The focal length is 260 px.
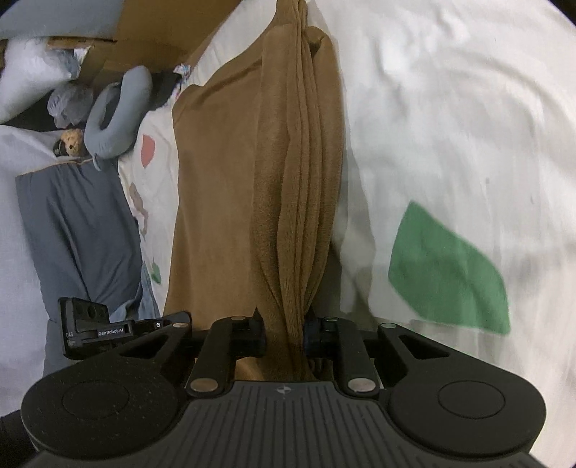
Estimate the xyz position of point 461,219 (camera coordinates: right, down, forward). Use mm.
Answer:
(82, -11, 106)

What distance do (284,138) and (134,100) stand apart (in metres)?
0.594

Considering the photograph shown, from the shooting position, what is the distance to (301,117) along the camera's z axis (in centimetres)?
14.9

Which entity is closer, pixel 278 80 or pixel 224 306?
pixel 278 80

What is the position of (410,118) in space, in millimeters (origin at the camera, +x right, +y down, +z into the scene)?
(69, -69, 127)

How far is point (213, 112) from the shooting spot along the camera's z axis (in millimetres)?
216

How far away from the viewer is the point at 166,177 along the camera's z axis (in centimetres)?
50.4

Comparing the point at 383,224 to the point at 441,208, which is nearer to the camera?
the point at 441,208

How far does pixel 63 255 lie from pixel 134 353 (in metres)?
0.837

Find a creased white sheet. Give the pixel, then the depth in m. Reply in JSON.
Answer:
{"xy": [450, 108], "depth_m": 0.107}

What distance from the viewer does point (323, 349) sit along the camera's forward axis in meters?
0.092

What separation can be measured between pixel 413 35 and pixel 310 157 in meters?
0.112

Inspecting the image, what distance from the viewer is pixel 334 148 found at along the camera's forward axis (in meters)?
0.157

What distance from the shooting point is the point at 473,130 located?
98 mm

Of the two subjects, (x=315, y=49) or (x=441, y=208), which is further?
(x=315, y=49)

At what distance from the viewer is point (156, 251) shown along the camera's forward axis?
22.75 inches

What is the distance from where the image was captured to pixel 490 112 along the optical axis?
8.9cm

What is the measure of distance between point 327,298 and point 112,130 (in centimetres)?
67.8

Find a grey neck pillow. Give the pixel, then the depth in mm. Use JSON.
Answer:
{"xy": [119, 108], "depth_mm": 522}
